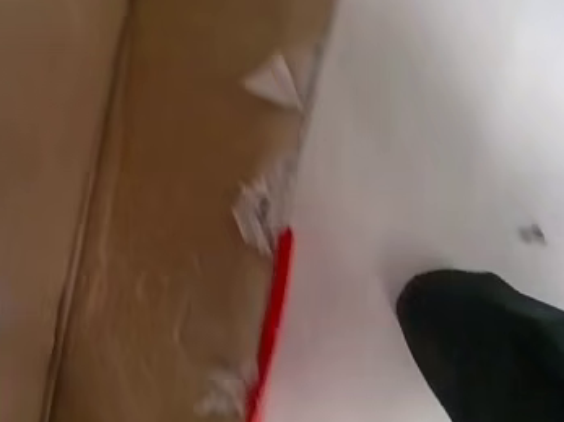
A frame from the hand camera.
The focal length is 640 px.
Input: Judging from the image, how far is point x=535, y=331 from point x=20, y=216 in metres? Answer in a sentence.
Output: From point x=535, y=331 to point x=20, y=216 it is 0.088 m.
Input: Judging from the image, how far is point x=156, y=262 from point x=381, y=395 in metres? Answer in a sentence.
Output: From point x=156, y=262 to point x=381, y=395 it is 0.048 m.
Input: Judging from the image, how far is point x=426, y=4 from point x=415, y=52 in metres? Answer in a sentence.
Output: From point x=426, y=4 to point x=415, y=52 it is 0.008 m.
